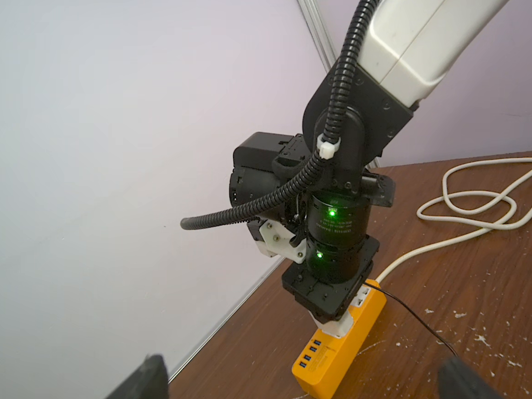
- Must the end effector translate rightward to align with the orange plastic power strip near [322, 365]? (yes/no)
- yes
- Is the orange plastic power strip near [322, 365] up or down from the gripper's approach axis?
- down
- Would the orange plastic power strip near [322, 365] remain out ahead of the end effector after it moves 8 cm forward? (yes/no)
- yes
